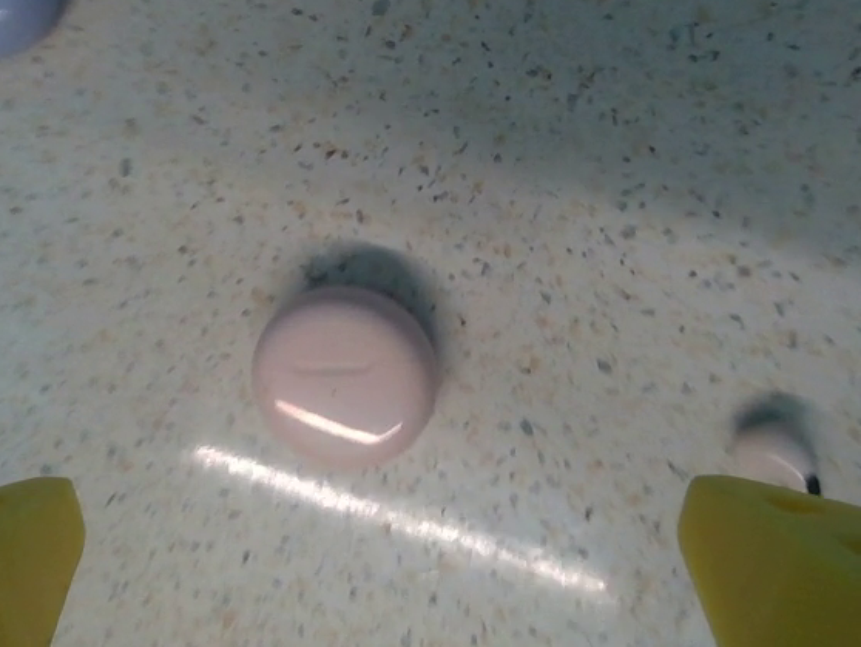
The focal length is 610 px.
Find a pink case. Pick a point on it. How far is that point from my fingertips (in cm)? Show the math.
Where the fingertips would meet: pixel (378, 507), depth ≈ 9.3 cm
Pink case: pixel (344, 376), depth ≈ 15.0 cm
Forward = object depth - fingertip depth = 15.0 - 9.3 = 5.7 cm
Right of the fingertips ≈ -0.7 cm
Down from the fingertips ≈ -1.1 cm
Total distance = sqrt(forward^2 + right^2 + down^2) = sqrt(5.7^2 + (-0.7)^2 + (-1.1)^2) = 5.8 cm
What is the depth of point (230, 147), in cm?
16.9
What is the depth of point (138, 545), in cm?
19.6
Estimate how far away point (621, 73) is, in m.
0.147
